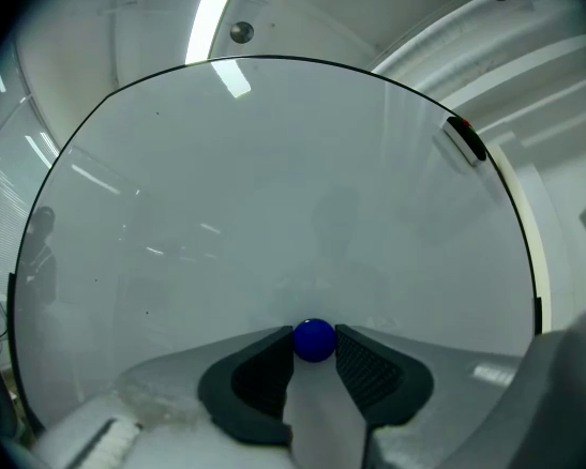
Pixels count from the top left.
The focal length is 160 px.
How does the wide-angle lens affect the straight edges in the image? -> It makes them look curved
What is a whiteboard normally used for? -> Writing and drawing with markers
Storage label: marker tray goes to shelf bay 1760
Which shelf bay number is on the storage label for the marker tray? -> 1760
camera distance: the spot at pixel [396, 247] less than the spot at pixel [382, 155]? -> Yep
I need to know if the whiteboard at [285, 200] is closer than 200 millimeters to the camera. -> Yep
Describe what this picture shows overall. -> A wide-angle view looks past a gripper with dark jaws towards a large, shiny white board. A round blue item sits between the tips of the jaws, and a black and white object is near the board's upper right edge. Pale walls and a bright ceiling light are visible around the board.
